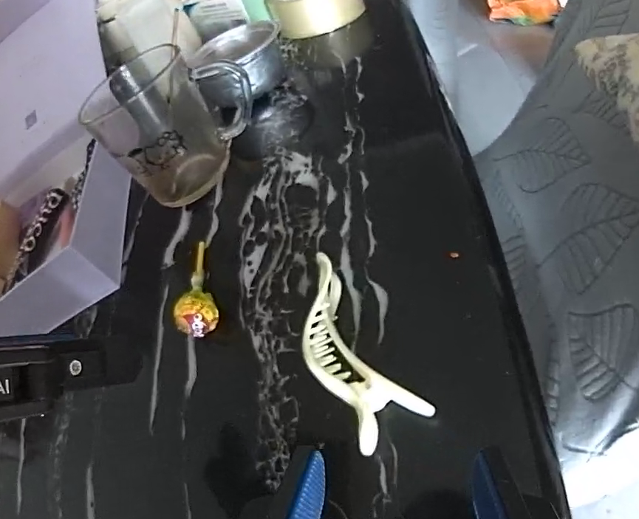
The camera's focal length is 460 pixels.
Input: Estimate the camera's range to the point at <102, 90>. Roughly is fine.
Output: The point at <102, 90> sits about 32 cm away.
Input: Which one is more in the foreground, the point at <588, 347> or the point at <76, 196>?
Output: The point at <588, 347> is closer.
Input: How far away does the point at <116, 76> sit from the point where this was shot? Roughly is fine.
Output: The depth is 32 cm.
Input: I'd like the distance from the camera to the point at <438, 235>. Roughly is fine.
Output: I'd say 26 cm.
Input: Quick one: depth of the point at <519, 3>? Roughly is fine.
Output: Close to 157 cm.
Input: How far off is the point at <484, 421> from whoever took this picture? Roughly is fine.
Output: Depth: 19 cm.
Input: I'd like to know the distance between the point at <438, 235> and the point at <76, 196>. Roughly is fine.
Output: It comes to 33 cm.
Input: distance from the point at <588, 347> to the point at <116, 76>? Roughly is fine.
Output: About 45 cm.
